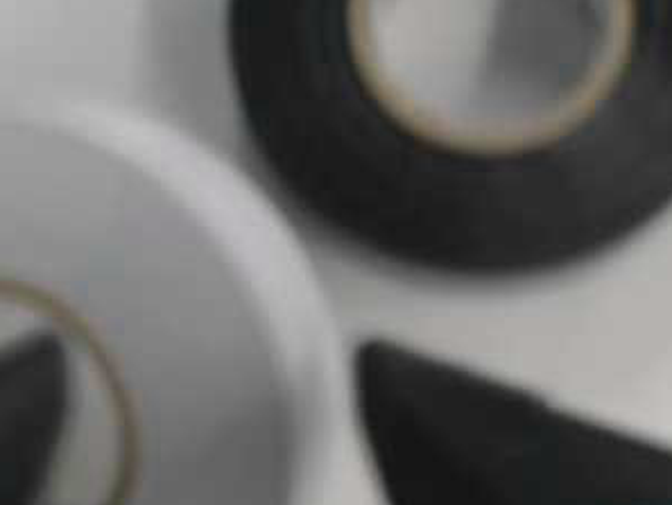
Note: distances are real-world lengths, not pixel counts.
Euclidean distance the point at 562,494 to the point at 109,60: 5.3 inches.
the point at 109,60 depth from viewpoint: 8.7 inches.
depth difference (the point at 471,41 farther than the point at 657,467): 4.2 inches.
the point at 279,180 depth (from camera): 8.4 inches.
the point at 204,109/the point at 562,494 closer to camera: The point at 562,494.
the point at 306,229 depth from viewpoint: 8.4 inches.
